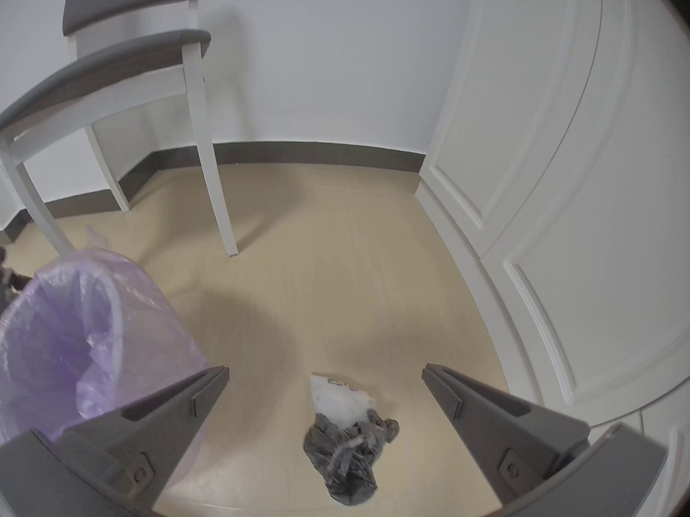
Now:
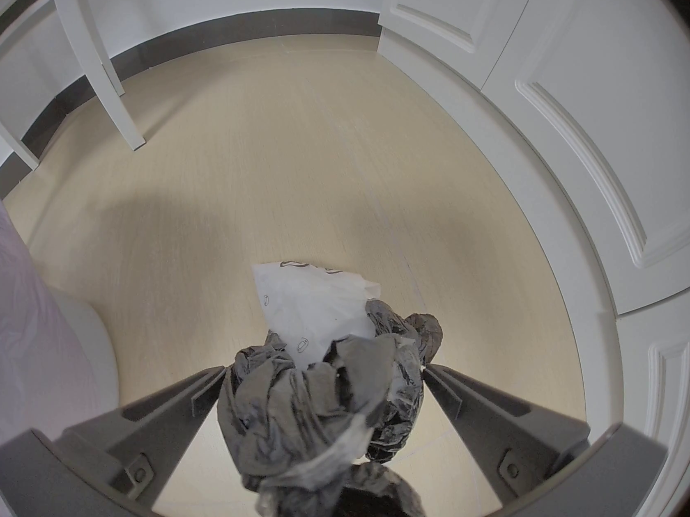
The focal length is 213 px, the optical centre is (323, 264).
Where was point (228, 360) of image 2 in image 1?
[283, 423]
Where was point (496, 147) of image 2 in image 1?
[485, 302]
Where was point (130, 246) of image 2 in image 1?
[225, 335]
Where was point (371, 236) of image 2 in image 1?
[379, 367]
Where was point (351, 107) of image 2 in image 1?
[385, 261]
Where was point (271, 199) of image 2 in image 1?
[324, 331]
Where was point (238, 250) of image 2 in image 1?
[299, 361]
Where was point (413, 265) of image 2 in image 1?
[401, 388]
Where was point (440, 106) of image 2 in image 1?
[452, 258]
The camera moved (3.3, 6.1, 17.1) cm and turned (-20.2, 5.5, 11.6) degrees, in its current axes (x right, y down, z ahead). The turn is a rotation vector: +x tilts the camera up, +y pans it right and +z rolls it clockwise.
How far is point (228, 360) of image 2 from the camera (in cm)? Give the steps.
Same point in image 1: (283, 423)
Lens distortion: too large to triangulate
Depth by eye ≈ 17.3 cm
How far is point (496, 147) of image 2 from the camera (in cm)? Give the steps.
Same point in image 1: (485, 302)
Lens distortion: too large to triangulate
Depth by eye ≈ 27.0 cm
